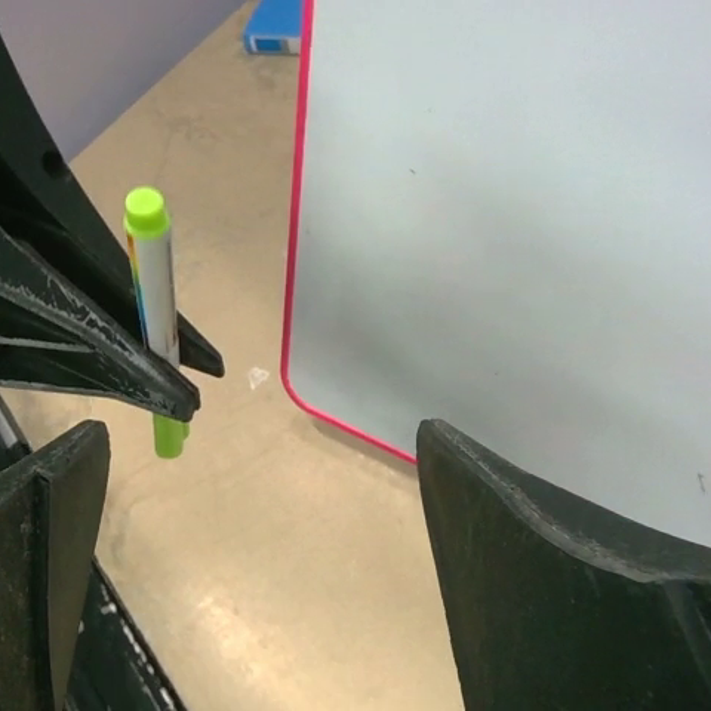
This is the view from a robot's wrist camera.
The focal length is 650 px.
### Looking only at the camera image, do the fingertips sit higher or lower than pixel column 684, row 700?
higher

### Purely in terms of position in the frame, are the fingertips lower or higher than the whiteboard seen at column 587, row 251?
lower

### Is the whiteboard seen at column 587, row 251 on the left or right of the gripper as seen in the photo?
right

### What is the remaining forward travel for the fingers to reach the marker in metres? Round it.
approx. 0.03 metres

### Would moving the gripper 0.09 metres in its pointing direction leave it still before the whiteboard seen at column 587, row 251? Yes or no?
yes

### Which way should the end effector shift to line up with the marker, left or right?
left

